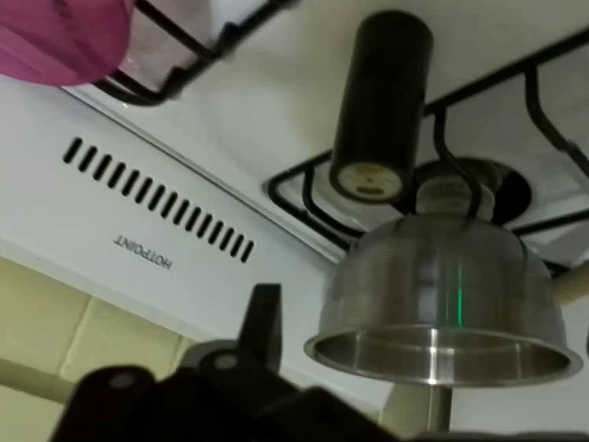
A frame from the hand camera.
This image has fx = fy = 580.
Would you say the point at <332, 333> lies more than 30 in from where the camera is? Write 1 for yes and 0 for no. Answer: 0
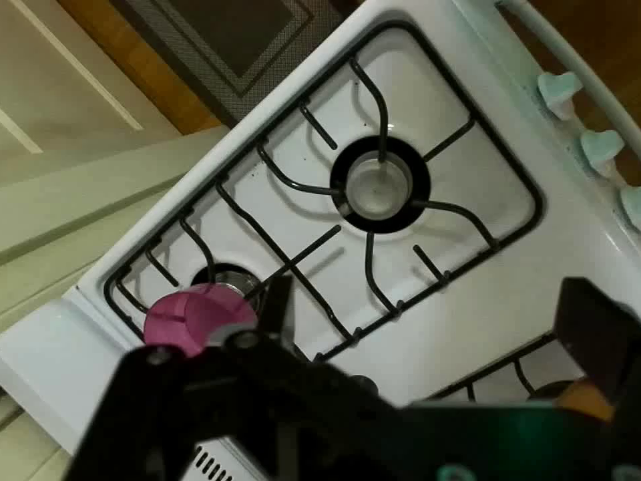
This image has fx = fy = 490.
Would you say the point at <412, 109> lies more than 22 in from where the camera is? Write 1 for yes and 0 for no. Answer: 0
